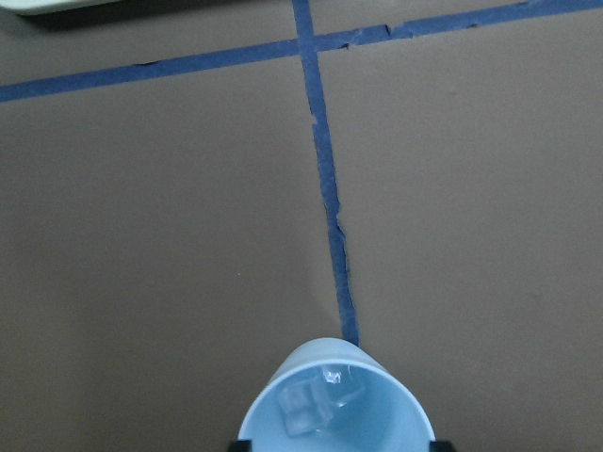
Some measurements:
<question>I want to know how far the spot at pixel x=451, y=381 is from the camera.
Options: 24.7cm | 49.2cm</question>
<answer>24.7cm</answer>
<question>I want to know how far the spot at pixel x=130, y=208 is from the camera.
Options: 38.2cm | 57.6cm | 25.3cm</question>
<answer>25.3cm</answer>
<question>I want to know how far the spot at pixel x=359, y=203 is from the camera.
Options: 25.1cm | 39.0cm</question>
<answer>25.1cm</answer>
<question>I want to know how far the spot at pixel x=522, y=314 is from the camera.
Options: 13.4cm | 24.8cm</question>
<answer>24.8cm</answer>
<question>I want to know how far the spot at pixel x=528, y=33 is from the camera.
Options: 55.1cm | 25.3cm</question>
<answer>25.3cm</answer>
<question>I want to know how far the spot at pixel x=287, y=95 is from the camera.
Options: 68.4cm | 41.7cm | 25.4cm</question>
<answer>25.4cm</answer>
